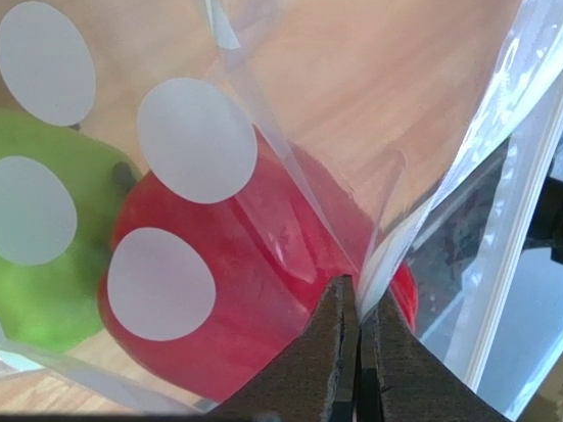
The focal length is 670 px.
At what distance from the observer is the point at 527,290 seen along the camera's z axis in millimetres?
803

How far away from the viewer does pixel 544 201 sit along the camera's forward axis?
1.912 ft

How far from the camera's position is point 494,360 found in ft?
2.635

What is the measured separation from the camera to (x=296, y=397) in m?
0.082

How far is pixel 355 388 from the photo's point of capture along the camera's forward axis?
0.093 m

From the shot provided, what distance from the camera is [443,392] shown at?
0.082 meters

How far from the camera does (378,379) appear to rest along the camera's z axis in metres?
0.088

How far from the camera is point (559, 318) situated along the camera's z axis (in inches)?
38.69

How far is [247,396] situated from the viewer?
8.2 cm
